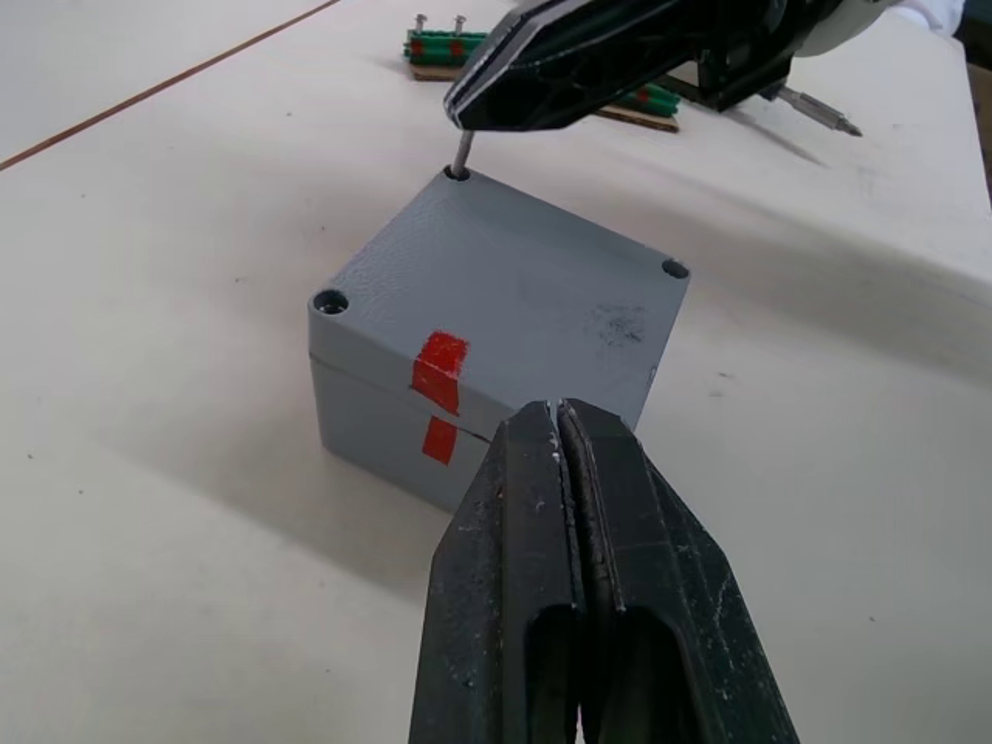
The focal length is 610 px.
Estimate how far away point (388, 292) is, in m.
0.14
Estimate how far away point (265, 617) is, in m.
0.14
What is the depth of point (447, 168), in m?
0.17
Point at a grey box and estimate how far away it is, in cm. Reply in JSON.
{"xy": [560, 306], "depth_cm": 14.8}
